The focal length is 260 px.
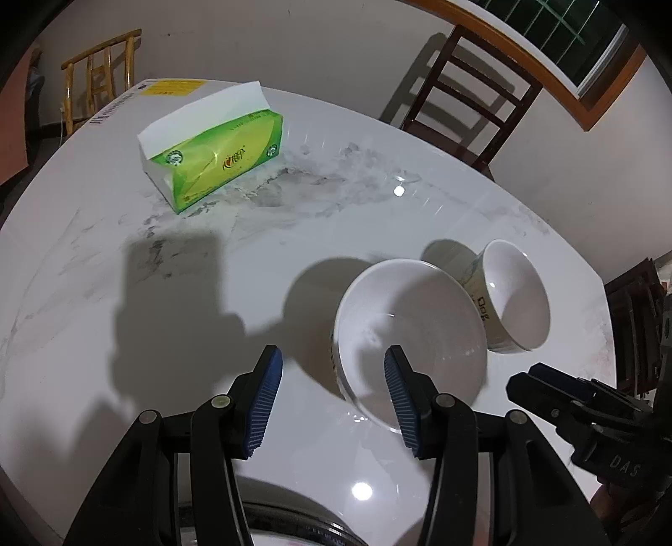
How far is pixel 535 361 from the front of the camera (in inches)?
9.89

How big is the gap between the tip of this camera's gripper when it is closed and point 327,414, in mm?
77

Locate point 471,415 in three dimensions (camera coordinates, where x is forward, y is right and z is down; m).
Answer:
(0.065, 0.043, 0.040)

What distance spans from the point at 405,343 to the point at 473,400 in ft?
0.25

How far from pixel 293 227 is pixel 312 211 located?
0.03 metres

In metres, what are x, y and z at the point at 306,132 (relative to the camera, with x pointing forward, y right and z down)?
(0.303, -0.038, -0.206)

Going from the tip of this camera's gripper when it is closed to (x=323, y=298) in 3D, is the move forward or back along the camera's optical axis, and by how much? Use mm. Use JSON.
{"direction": "forward", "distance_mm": 83}

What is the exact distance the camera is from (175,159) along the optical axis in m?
0.17

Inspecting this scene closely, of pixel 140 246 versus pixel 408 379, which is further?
pixel 140 246

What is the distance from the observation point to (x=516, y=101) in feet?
1.72

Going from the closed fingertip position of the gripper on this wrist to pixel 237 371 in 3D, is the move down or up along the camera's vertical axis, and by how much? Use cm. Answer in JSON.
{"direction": "down", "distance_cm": 2.8}

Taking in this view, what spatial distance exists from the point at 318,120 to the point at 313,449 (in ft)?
1.30

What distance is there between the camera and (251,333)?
18.7 centimetres

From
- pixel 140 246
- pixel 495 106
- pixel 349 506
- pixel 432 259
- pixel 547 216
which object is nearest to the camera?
pixel 349 506

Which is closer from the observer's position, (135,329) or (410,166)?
(135,329)

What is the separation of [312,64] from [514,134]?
81.7 cm

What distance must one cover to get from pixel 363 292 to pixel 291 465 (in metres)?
0.14

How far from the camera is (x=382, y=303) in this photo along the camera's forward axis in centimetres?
19.5

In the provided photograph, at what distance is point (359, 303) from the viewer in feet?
0.58

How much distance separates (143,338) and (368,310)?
0.18m

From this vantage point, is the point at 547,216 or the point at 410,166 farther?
the point at 547,216

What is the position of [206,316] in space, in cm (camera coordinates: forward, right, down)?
(18.2, -9.9, 2.4)

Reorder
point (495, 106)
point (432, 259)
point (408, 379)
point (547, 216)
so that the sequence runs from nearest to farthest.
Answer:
point (408, 379)
point (432, 259)
point (495, 106)
point (547, 216)

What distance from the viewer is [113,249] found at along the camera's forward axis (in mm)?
177

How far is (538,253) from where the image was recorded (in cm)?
34.9

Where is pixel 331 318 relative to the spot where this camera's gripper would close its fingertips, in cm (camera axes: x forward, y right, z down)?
(7.8, -0.2, -0.8)

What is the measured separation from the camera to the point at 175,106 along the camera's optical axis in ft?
0.91
